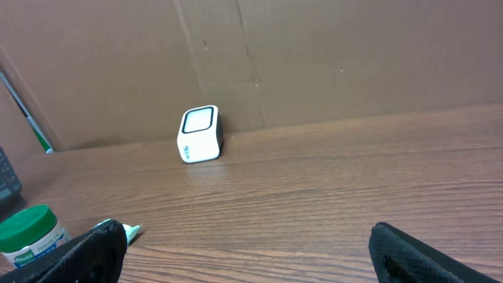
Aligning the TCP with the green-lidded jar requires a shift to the left.
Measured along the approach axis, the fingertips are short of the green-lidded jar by 17.5 centimetres.
